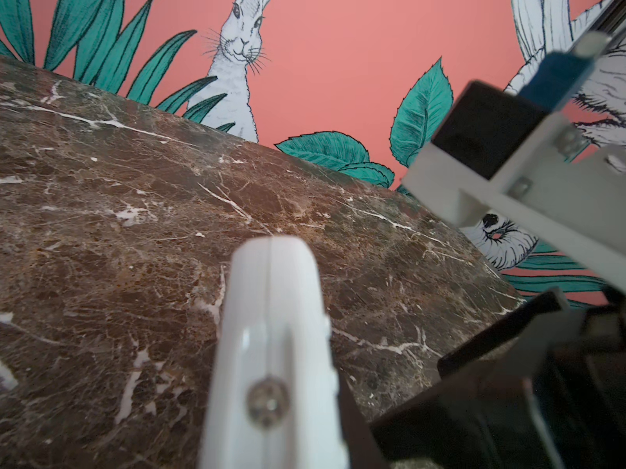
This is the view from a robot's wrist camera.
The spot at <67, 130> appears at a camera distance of 10.7 in.
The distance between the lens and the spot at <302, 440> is 2.3 in.
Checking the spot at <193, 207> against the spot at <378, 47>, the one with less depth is the spot at <193, 207>.
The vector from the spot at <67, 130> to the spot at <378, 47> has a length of 19.6 in.
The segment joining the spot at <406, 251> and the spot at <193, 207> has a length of 13.7 in.
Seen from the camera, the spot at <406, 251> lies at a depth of 18.4 in.
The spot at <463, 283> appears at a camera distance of 19.1 in.
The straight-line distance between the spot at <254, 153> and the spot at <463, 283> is 16.7 in.
